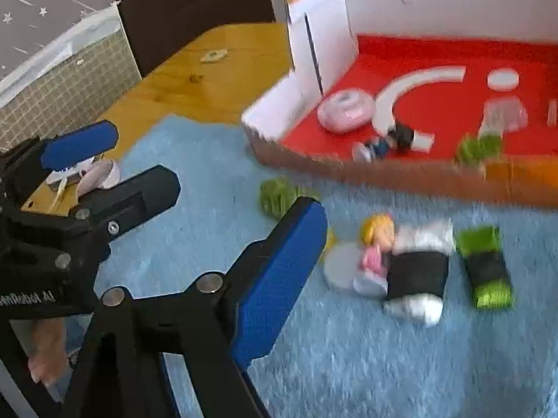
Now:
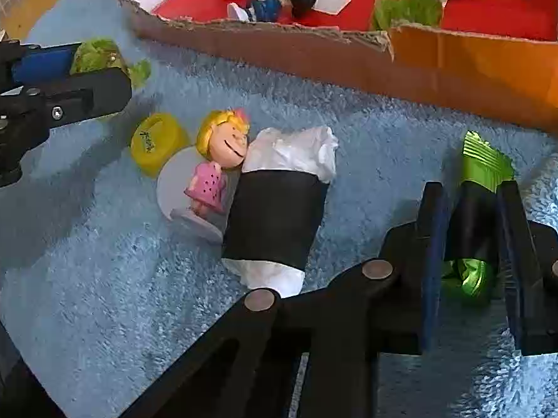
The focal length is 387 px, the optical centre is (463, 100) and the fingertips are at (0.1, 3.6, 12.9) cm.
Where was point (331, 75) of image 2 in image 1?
[437, 190]
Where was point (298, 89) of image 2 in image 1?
[412, 199]
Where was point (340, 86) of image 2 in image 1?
[442, 196]
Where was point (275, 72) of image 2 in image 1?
[393, 190]
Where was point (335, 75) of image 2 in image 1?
[439, 190]
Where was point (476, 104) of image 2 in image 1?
[532, 199]
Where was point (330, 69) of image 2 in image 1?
[437, 187]
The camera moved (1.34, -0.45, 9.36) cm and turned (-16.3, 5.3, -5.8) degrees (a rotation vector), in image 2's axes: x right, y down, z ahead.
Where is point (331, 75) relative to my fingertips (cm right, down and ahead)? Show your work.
Match in image 1: (437, 190)
Lens distortion: too large to triangulate
Estimated depth ≈ 15.6 cm
Right of the camera ≈ -5.5 cm
Down from the camera ≈ -1.0 cm
From the fingertips = (right, down, depth) − fingertips = (-5.5, -1.0, 15.6) − (0.1, 3.6, 12.9) = (-5.6, -4.6, 2.7) cm
If I closed now, would that point be between the fingertips? no
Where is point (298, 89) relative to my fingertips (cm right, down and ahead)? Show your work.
Match in image 1: (412, 199)
Lens distortion: too large to triangulate
Estimated depth ≈ 16.1 cm
Right of the camera ≈ -7.3 cm
Down from the camera ≈ -0.5 cm
From the fingertips = (right, down, depth) − fingertips = (-7.3, -0.5, 16.1) − (0.1, 3.6, 12.9) = (-7.4, -4.1, 3.2) cm
If I closed now, would that point be between the fingertips? no
